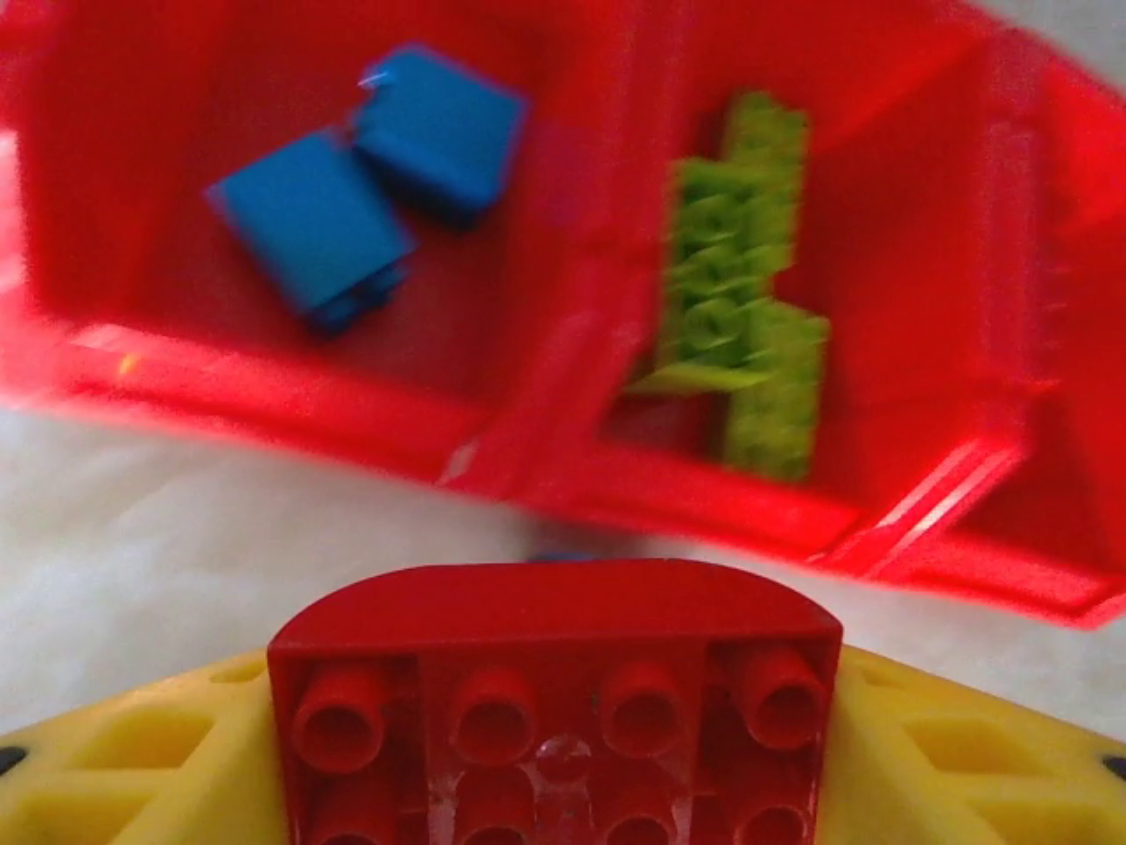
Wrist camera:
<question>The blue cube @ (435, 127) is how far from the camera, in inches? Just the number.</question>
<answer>7.5</answer>
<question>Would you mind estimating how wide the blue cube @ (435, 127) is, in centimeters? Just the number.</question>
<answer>4.2</answer>
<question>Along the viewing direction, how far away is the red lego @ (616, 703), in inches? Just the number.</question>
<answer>2.7</answer>
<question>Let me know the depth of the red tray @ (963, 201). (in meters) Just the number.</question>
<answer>0.209</answer>
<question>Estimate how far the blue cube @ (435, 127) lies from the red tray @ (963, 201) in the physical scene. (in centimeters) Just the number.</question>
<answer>15.9</answer>
